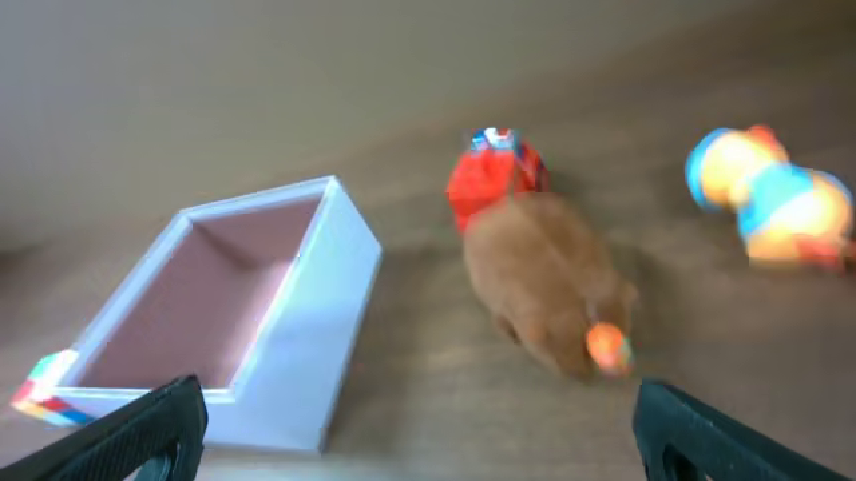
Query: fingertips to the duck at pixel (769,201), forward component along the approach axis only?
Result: 16.4 centimetres
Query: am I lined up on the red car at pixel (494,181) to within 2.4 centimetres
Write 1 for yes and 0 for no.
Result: 0
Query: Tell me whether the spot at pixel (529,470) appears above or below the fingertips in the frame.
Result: below
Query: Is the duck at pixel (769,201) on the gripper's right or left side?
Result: right
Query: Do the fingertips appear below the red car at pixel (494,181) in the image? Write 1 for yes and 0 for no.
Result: 1
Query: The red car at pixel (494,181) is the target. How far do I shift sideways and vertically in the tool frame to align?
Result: 5.0 centimetres to the right, 2.4 centimetres down
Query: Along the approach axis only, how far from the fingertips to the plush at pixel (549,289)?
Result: 13.3 centimetres
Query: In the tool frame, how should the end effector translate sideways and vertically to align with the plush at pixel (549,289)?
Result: 6.7 centimetres to the right, 5.2 centimetres down
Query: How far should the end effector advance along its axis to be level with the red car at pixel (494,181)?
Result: 24.0 centimetres
